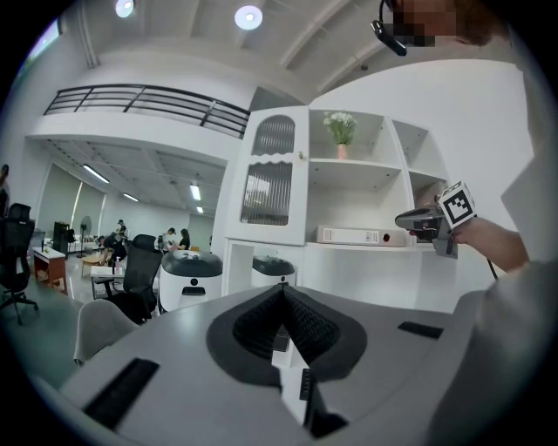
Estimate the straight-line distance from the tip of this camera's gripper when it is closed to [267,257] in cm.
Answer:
137.4

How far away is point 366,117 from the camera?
483 mm

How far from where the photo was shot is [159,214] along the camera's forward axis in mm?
3916

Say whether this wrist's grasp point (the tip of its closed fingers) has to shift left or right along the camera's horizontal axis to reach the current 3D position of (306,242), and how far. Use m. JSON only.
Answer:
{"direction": "right", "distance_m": 0.078}

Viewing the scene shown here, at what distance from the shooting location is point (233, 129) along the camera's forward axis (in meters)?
2.03

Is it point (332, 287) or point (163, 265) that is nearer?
point (163, 265)

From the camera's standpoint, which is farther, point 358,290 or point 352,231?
point 358,290

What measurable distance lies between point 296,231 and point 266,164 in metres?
0.29

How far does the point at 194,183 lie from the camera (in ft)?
9.11

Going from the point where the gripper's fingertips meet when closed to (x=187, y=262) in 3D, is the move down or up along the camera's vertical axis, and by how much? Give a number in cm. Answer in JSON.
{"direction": "down", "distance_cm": 24.3}

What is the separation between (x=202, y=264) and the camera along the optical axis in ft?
2.88

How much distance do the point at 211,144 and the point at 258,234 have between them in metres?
1.97

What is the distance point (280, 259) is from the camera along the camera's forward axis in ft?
4.44

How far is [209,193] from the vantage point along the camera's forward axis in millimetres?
3518

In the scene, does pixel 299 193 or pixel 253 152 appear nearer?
pixel 299 193

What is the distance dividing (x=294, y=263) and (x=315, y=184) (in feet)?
3.71

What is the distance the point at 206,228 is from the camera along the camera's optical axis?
4.39 meters

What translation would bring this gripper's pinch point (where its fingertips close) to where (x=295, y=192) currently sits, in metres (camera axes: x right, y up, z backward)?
(0.043, 0.155, -0.335)

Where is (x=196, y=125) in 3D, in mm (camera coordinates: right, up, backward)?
(-1417, 1638, -1707)

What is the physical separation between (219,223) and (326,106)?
1.73 metres

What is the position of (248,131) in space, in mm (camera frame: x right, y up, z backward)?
(-148, 427, -541)

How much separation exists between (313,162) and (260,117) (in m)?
0.37

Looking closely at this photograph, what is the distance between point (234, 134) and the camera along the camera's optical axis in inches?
80.88

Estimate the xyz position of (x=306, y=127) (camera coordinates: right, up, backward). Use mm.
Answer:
(110, 399, -484)

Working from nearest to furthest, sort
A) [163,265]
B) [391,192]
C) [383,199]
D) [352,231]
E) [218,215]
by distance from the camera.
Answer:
1. [352,231]
2. [391,192]
3. [383,199]
4. [163,265]
5. [218,215]

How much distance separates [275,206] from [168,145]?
208.1cm

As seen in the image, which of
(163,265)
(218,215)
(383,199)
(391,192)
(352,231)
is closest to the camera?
(352,231)
